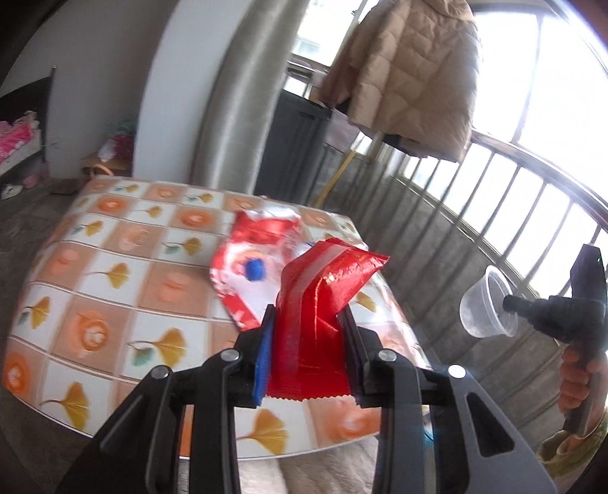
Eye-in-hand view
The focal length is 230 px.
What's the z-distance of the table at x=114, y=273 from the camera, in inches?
I'd estimate 9.7 in.
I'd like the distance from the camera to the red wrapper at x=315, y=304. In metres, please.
0.107 m from the camera.
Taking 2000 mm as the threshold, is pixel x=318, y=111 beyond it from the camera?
No.
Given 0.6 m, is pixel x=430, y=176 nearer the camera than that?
No.
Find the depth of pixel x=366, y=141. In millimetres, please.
Roughly 1526 mm.
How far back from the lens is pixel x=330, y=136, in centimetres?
Roughly 127.2 cm.
